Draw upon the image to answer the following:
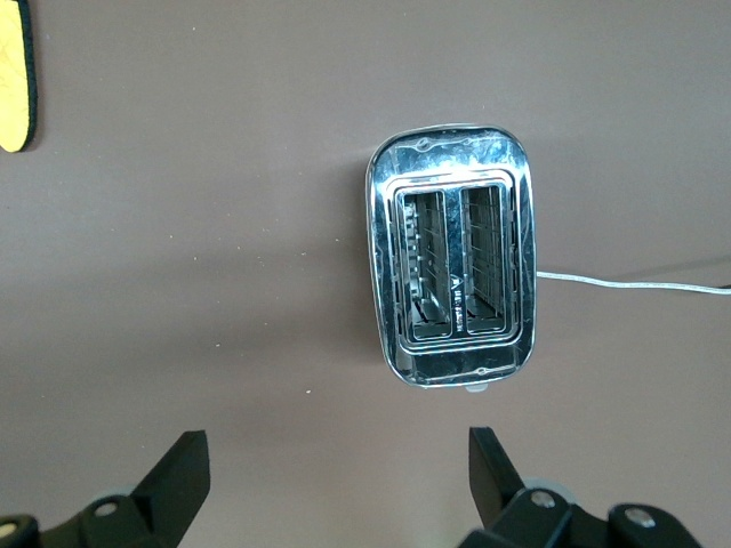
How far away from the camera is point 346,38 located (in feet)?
1.79

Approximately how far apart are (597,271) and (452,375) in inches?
12.13

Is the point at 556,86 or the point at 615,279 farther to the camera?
the point at 615,279

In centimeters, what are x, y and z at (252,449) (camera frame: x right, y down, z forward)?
(-16.6, 25.0, 63.4)

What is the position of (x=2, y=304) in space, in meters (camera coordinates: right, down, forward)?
(-0.487, 0.038, 0.583)

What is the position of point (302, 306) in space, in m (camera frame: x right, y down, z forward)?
(-0.090, 0.042, 0.601)

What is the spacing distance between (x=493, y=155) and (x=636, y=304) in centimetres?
37.4

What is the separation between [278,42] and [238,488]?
61.3 centimetres

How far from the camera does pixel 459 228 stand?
409mm

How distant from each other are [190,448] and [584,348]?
0.60 metres

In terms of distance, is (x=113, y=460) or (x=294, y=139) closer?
(x=294, y=139)

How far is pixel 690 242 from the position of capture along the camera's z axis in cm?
60.2

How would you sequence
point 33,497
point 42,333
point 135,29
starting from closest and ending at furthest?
point 135,29 < point 42,333 < point 33,497

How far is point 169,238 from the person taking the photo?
1.898 ft

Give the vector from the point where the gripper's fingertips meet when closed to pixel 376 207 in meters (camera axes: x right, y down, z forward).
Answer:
(0.018, -0.122, 0.240)

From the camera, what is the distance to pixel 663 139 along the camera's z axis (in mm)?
577

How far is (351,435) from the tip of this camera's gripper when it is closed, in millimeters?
502

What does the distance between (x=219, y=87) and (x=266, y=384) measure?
1.299ft

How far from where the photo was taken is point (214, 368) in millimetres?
611

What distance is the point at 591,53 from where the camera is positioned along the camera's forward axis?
55.6 centimetres

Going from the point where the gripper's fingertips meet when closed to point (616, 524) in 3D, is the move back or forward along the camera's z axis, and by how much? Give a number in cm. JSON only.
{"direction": "back", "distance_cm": 6.8}

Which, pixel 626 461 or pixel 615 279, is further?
pixel 626 461

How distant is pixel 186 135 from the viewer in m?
0.56

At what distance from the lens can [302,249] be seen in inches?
23.12

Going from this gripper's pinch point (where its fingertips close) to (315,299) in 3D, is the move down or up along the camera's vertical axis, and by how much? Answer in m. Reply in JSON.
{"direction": "up", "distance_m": 0.027}

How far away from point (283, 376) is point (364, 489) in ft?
0.70

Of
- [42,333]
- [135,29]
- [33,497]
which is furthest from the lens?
[33,497]
